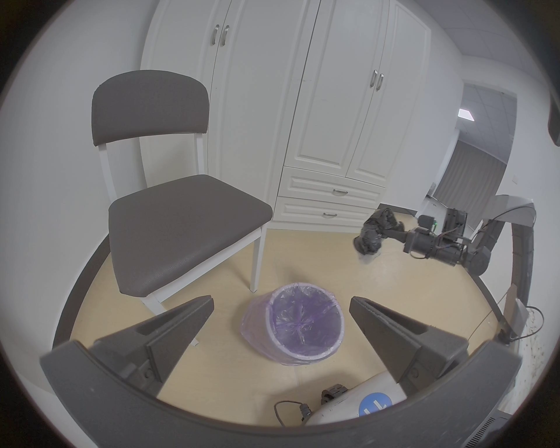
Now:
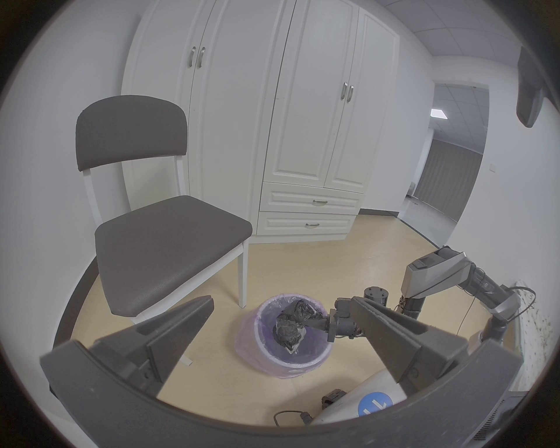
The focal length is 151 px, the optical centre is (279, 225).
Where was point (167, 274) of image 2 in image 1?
[182, 253]
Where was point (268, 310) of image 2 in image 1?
[281, 297]
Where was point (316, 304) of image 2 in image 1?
[328, 296]
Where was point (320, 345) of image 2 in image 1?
[328, 338]
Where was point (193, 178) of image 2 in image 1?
[212, 158]
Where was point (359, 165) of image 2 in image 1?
[384, 157]
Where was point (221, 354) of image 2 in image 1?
[227, 337]
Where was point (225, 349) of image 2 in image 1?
[232, 332]
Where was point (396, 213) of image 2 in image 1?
[414, 212]
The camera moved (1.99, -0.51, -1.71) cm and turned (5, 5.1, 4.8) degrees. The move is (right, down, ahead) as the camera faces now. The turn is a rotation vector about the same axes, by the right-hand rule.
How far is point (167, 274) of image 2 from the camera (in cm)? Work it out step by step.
Same point in image 1: (182, 253)
Lens distortion: too large to triangulate
Depth by eye ≈ 23.1 cm
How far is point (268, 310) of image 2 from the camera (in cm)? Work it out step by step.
Same point in image 1: (281, 297)
Lens distortion: too large to triangulate
Depth by eye ≈ 42.6 cm
